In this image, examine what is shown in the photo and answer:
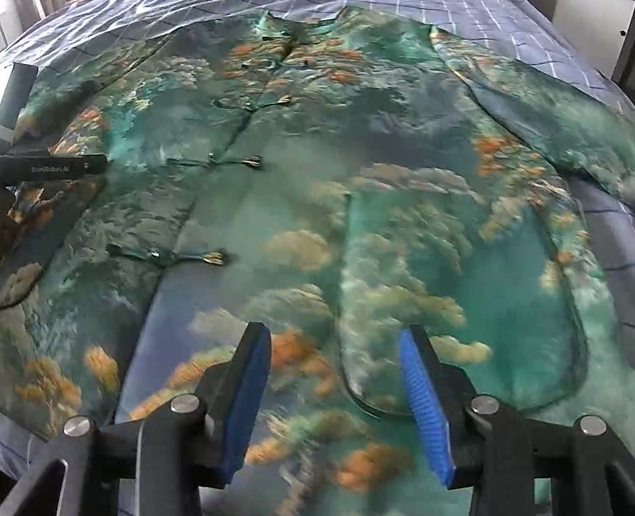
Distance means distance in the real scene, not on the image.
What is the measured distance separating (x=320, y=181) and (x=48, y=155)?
0.722 feet

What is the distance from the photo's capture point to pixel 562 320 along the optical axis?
0.556ft

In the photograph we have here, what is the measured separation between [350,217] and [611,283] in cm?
20.2

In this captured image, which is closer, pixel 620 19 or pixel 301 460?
pixel 301 460

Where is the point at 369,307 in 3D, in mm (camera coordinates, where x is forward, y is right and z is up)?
(181, 25, -24)

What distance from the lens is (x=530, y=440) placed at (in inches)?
2.41

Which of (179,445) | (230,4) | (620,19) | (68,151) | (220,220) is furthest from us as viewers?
(620,19)

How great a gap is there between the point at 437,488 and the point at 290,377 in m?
0.083

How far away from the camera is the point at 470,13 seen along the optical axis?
55.5 centimetres

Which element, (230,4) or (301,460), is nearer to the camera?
(301,460)

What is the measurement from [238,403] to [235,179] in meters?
0.192

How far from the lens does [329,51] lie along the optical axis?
39.1 cm

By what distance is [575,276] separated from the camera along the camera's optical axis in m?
0.185

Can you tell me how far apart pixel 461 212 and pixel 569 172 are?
15.8cm

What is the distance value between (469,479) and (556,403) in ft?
0.398

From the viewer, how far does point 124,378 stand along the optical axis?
0.163 metres

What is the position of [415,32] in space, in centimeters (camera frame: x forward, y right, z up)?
(40.5, 12.4, 28.9)

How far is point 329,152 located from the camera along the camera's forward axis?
0.264 metres

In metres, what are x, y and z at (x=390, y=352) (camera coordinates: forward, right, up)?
(0.167, 0.034, -0.044)

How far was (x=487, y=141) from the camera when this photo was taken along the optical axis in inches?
10.62

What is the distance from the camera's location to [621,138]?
254 mm

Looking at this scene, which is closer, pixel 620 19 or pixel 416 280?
pixel 416 280

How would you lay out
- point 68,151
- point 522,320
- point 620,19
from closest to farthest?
1. point 522,320
2. point 68,151
3. point 620,19
